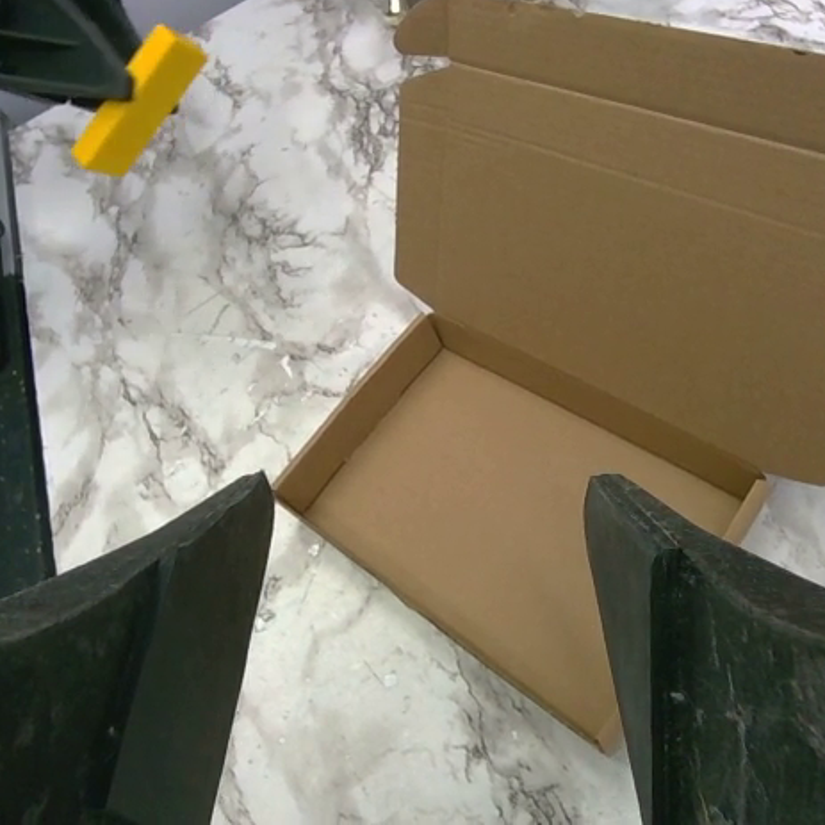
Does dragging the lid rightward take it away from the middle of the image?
yes
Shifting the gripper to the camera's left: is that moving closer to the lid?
no
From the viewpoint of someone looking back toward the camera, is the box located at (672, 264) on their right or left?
left
